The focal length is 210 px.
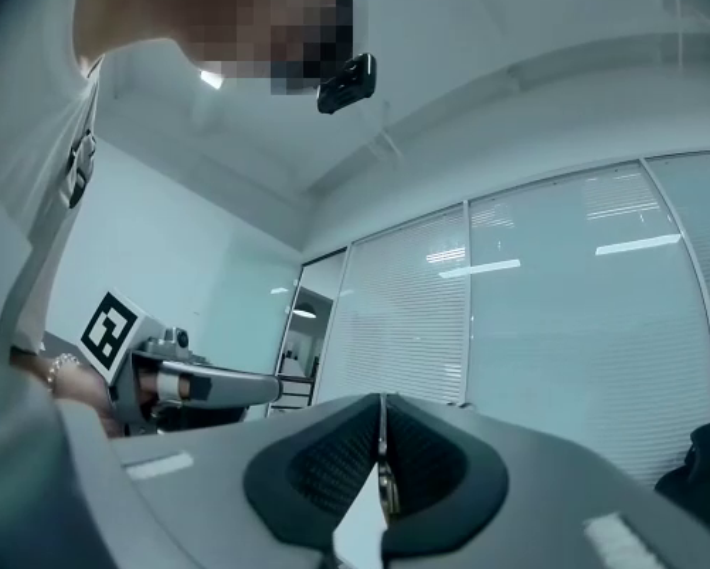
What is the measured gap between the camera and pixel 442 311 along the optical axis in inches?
42.32

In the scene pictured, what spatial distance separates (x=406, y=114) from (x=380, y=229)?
1.131m

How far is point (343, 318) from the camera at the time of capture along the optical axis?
1671 mm

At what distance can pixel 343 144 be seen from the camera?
2100 mm

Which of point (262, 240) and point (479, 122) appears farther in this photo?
point (262, 240)

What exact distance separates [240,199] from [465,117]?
253.4 centimetres

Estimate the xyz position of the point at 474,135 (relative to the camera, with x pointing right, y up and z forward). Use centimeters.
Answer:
(92.0, 121.5, 136.1)

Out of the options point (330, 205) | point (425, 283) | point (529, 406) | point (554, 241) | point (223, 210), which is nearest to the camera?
point (529, 406)

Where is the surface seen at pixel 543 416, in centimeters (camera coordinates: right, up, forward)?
(70.1, -50.6, 54.5)

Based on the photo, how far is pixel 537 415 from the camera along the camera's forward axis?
56.3 cm

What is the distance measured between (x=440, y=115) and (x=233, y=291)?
273.6cm

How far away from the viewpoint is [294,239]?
8.906ft

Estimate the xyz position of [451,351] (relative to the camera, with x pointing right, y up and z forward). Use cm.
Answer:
(46.6, -32.7, 94.8)

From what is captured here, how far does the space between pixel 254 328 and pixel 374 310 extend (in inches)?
57.23

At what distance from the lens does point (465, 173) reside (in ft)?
4.246

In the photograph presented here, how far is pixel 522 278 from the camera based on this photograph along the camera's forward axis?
817 mm

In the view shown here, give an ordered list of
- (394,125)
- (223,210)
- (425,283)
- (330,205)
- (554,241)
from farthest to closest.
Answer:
(330,205) → (223,210) → (394,125) → (425,283) → (554,241)

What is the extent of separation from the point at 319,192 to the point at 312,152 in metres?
0.731

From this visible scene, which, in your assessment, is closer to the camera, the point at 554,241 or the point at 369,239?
the point at 554,241

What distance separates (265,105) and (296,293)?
6.889ft

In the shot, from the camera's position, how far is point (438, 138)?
1670mm

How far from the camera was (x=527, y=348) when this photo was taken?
0.697 m

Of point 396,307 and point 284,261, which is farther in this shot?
point 284,261
